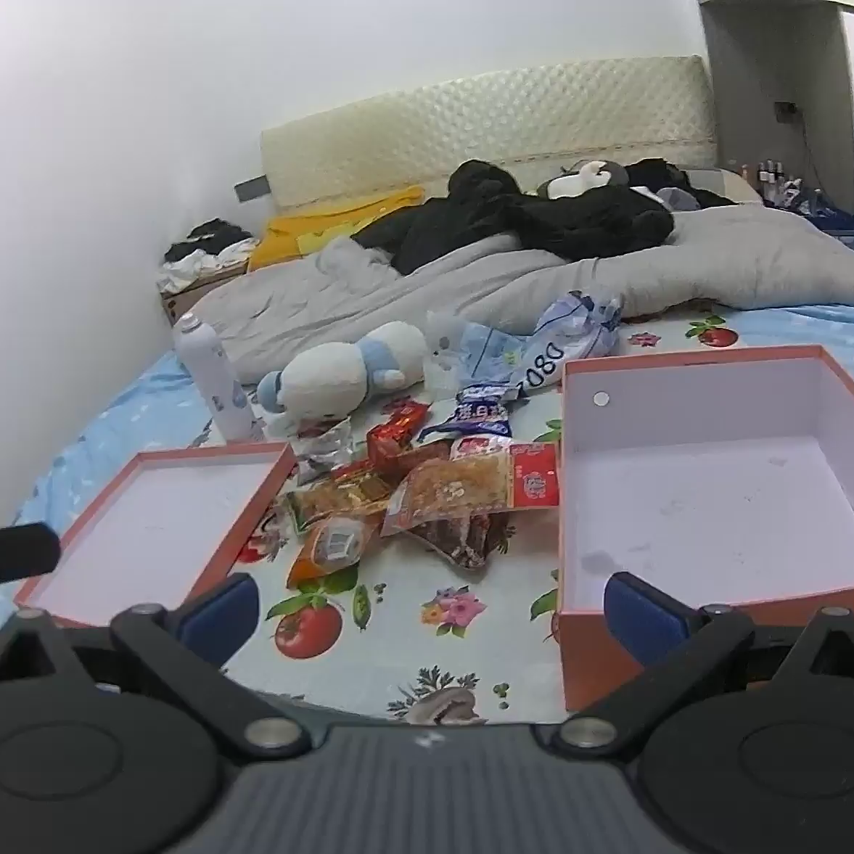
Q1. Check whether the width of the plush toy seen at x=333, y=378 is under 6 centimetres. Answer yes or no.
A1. No

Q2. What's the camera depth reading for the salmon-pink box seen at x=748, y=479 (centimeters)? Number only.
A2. 50.7

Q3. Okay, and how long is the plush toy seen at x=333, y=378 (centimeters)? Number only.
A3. 26.1

